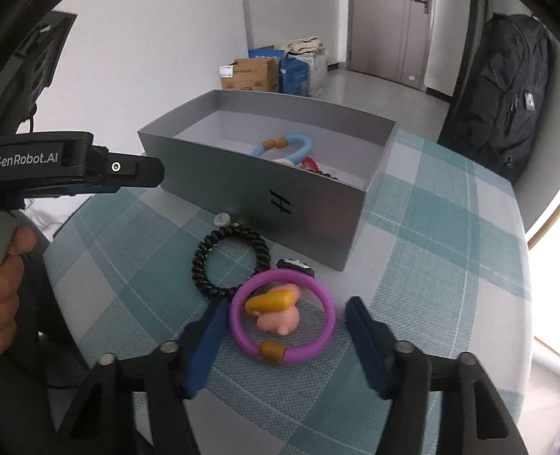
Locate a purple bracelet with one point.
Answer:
[283,277]

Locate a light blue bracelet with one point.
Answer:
(301, 145)

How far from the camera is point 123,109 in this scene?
28.37 inches

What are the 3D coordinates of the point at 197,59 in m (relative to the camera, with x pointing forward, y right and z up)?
(0.866, -0.409, 0.827)

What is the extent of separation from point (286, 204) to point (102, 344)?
0.498 feet

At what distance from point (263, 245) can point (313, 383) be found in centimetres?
8.6

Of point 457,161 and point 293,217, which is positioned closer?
point 293,217

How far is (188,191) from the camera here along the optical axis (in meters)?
0.17

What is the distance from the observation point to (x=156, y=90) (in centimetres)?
80.1

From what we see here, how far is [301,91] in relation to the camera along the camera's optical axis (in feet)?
4.12

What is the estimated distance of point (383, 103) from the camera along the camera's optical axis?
1385 mm

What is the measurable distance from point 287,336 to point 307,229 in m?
0.06

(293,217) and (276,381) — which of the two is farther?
(293,217)

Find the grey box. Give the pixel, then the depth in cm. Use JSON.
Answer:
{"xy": [283, 205], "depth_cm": 12.2}

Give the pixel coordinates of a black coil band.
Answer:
(199, 268)

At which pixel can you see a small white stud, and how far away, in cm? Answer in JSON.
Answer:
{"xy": [222, 219], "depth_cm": 15.8}

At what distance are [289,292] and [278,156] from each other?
0.15 m

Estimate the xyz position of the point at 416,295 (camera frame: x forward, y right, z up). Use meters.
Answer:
(0.120, 0.083, -0.041)

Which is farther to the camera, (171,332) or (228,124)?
(228,124)

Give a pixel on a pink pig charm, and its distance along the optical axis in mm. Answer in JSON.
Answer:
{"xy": [279, 319], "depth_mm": 98}

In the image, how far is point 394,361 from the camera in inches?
2.46

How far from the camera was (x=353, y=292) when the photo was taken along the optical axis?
0.416ft

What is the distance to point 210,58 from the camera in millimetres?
919
